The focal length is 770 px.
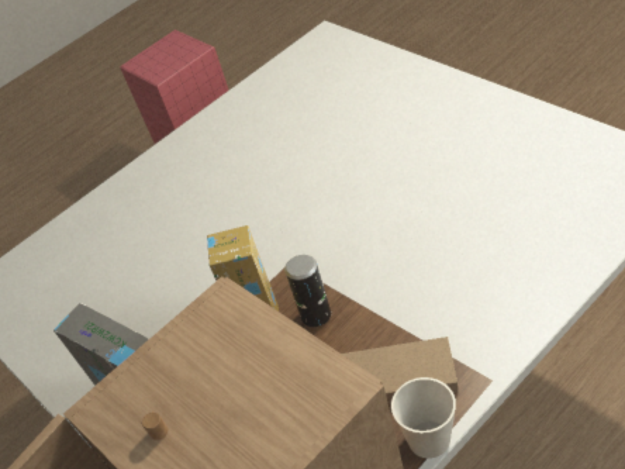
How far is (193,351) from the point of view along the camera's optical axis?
0.99 meters

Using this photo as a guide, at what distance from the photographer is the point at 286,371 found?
3.092 feet

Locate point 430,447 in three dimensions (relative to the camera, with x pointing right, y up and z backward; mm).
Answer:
(165, -298, -1066)

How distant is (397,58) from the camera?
180.8 centimetres

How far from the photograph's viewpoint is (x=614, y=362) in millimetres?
2172

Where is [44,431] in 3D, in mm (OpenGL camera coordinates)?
(-335, -246, -952)

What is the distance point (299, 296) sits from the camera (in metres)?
1.25

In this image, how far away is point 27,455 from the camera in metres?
0.93

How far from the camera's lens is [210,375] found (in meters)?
0.96

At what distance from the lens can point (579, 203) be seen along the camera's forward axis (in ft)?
4.55

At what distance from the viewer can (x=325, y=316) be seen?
129.9 cm

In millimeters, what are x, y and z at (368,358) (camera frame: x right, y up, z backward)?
(88, -195, -1208)
